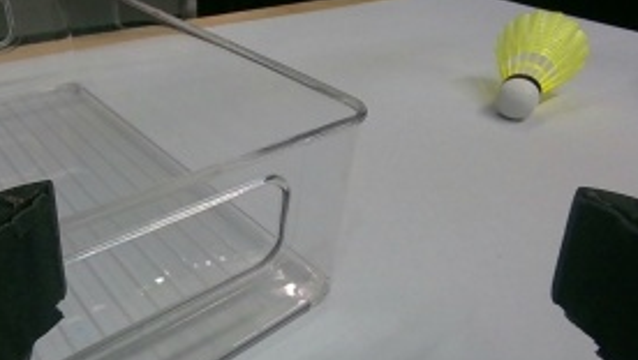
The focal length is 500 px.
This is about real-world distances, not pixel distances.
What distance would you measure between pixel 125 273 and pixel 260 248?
0.06m

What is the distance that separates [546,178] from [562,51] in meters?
0.12

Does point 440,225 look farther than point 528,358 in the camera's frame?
Yes

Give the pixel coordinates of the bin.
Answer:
(280,197)

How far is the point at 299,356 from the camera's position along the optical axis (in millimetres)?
172

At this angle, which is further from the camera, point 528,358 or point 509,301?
point 509,301

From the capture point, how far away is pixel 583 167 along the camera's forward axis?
31.4 centimetres

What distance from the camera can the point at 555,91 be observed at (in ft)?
1.36

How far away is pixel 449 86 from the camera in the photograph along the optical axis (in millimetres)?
405

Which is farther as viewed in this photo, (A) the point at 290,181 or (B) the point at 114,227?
(A) the point at 290,181

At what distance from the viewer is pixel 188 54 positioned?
0.23 m

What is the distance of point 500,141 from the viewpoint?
1.082ft

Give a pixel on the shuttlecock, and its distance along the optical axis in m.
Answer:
[539,61], 0.365 m

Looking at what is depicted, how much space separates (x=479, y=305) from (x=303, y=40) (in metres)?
0.33

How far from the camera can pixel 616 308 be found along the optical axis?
8.2 centimetres

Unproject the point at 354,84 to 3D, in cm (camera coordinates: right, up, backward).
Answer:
(2.6, 7.3, -38.7)

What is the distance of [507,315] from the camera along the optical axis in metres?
0.20

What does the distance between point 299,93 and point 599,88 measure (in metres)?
0.35

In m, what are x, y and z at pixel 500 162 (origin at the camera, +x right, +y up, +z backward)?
(0.104, 0.010, -0.306)
